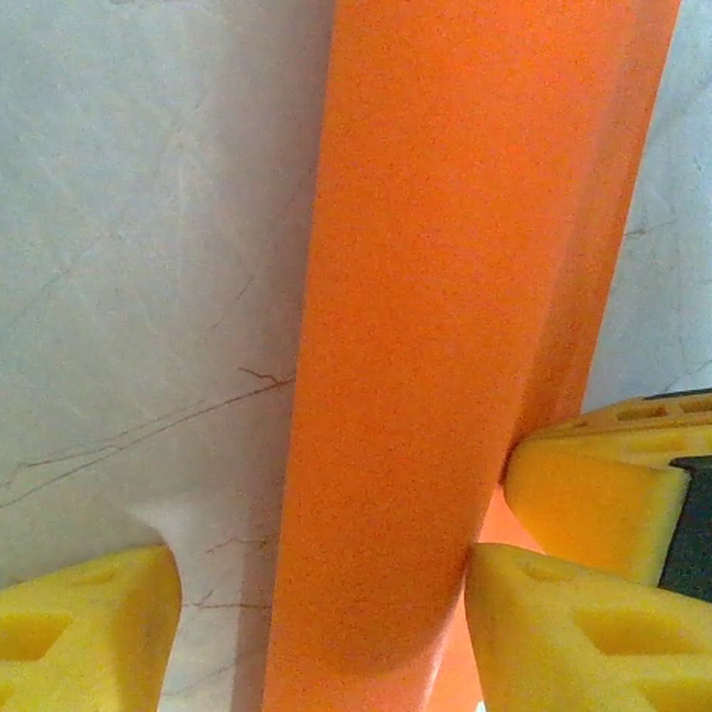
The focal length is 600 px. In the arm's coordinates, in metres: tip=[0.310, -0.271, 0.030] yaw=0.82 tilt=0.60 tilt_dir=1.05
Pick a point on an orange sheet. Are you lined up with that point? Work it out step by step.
Orange sheet: pixel (487, 118)
Going straight down, the gripper lands at: (317, 575)
Error right in the image: about 0.013 m
Error up in the image: about 0.067 m
Image right, in the arm's axes = (cos(yaw), sin(yaw)) = (cos(0.82), sin(0.82)) = (0.682, 0.731)
Image up, in the arm's axes = (-sin(yaw), cos(yaw)) = (-0.731, 0.682)
Move = error right * image right + error up * image up = 0.013 * (0.682, 0.731) + 0.067 * (-0.731, 0.682) = (-0.040, 0.055) m
Goal = tip + move = (0.310, -0.271) + (-0.040, 0.055) = (0.270, -0.216) m
Length of the move = sqrt((-0.040)^2 + 0.055^2) = 0.068 m
Lined up (within 0.02 m)? 0.068 >= 0.02, so no
